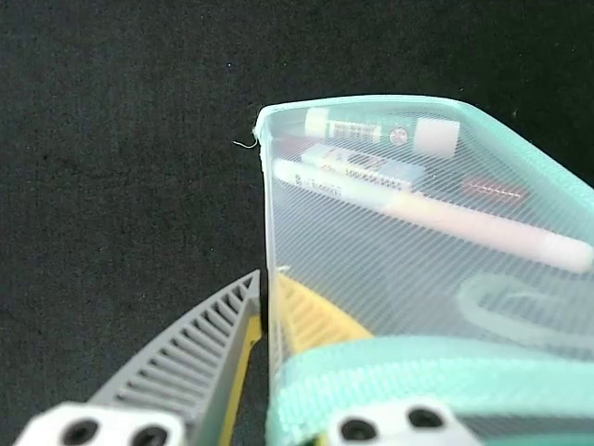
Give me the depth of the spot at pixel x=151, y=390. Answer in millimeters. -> 92
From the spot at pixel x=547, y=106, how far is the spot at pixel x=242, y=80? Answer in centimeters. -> 18.0
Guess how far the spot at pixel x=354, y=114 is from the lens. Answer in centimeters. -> 25.1
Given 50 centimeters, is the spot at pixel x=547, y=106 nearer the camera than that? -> Yes
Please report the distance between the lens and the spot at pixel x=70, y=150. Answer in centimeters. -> 27.1
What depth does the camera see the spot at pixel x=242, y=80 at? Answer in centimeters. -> 26.1
